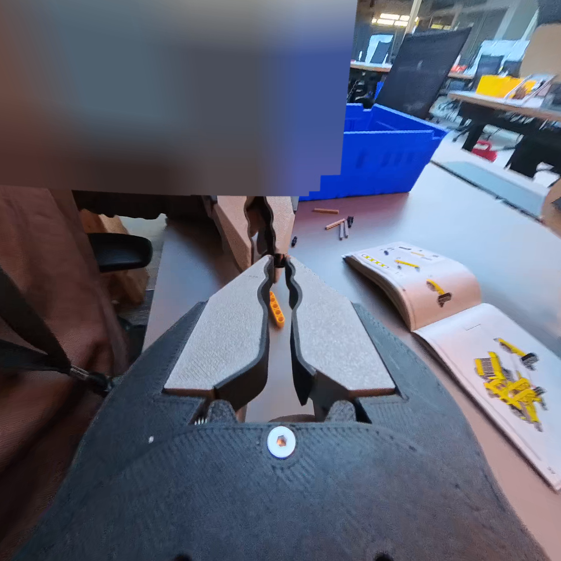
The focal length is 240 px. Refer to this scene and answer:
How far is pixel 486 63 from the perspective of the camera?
3.17 meters

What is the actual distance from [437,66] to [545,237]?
4.346ft

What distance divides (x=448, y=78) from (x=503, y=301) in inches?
238.68

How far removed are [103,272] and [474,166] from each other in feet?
2.66

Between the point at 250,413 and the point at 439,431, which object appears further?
the point at 250,413

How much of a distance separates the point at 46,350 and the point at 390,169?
1.575ft

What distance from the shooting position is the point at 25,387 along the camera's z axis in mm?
165

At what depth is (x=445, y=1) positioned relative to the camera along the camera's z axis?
196.29 inches

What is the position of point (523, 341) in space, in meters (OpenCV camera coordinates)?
(0.223, 0.055, 0.215)

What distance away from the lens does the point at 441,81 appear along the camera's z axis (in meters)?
1.14

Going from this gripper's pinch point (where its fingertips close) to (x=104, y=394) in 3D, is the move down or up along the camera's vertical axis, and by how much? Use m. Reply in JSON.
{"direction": "down", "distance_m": 0.113}

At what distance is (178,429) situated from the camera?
0.06 m

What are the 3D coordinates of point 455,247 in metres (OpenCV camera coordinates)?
(0.241, -0.046, 0.325)

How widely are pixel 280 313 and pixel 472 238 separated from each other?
12.55 inches

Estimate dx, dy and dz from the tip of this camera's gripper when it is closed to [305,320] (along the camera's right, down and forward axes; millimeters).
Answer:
(10, 29, -65)

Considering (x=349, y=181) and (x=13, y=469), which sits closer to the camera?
(x=13, y=469)

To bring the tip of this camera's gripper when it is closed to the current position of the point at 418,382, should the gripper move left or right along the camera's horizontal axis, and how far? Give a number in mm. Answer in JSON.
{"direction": "right", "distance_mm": 39}

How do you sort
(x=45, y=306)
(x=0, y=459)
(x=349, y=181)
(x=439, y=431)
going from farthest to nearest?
(x=349, y=181), (x=45, y=306), (x=0, y=459), (x=439, y=431)

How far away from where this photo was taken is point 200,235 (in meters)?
0.31

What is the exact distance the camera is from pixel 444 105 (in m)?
4.72

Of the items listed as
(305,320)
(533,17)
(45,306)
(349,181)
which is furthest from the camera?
(533,17)

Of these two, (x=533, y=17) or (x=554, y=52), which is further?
(x=533, y=17)

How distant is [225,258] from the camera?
281 millimetres

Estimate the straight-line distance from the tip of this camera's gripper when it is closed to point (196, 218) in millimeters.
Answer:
228

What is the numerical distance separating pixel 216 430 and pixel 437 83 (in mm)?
1681

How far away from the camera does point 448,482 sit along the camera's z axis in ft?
0.14

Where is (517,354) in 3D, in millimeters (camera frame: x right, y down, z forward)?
(207, 65, 206)
